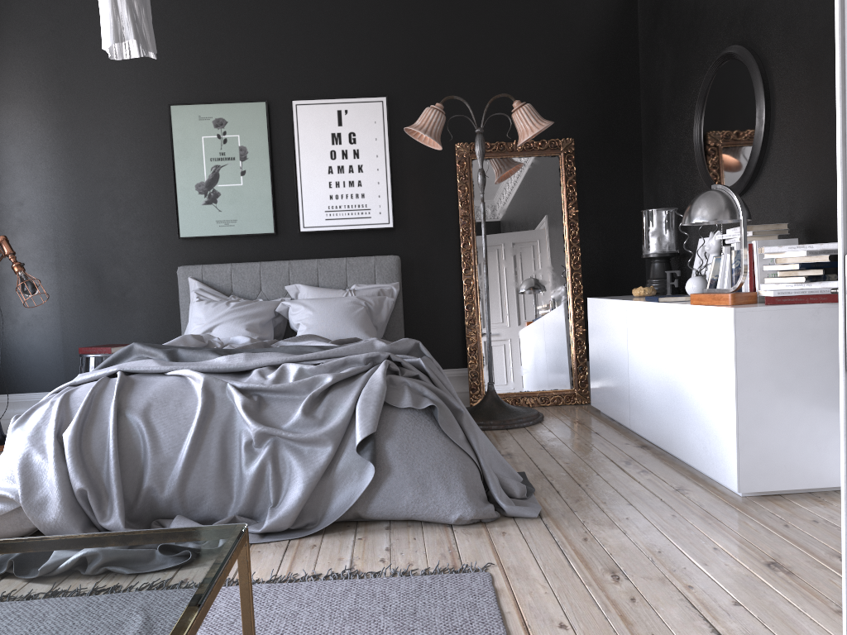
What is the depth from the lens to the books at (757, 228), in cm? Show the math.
Edge pixels: (726, 229), (788, 228)
Actual size parallel to the image plane ≈ 32.8 cm
Apparent size = √((788 − 726)² + (229 − 228)²) = 62 px
Focal length ≈ 730 px
Depth = focal length × actual size / apparent size = 730 × 32.8 / 62 = 386.2 cm
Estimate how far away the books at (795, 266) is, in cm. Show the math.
Edge pixels: (763, 268), (837, 264)
Actual size parallel to the image plane ≈ 34.8 cm
Apparent size = √((837 − 763)² + (268 − 264)²) = 74 px
Depth = focal length × actual size / apparent size = 730 × 34.8 / 74 = 343.3 cm
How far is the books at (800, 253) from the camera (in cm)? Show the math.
Edge pixels: (762, 254), (837, 251)
Actual size parallel to the image plane ≈ 34.9 cm
Apparent size = √((837 − 762)² + (254 − 251)²) = 75 px
Depth = focal length × actual size / apparent size = 730 × 34.9 / 75 = 339.7 cm
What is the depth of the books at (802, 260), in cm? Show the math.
Edge pixels: (775, 260), (836, 257)
Actual size parallel to the image plane ≈ 28.5 cm
Apparent size = √((836 − 775)² + (260 − 257)²) = 61 px
Depth = focal length × actual size / apparent size = 730 × 28.5 / 61 = 341.1 cm
